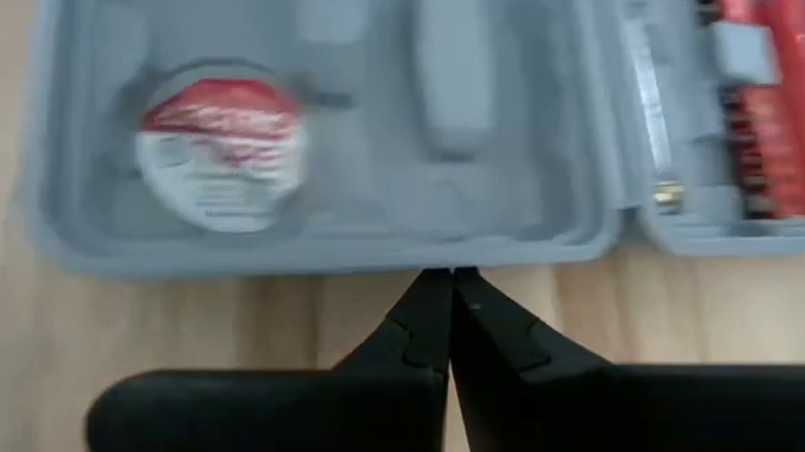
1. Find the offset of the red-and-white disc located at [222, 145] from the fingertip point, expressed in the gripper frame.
left: 2.0 inches, up: 1.4 inches, back: 0.2 inches
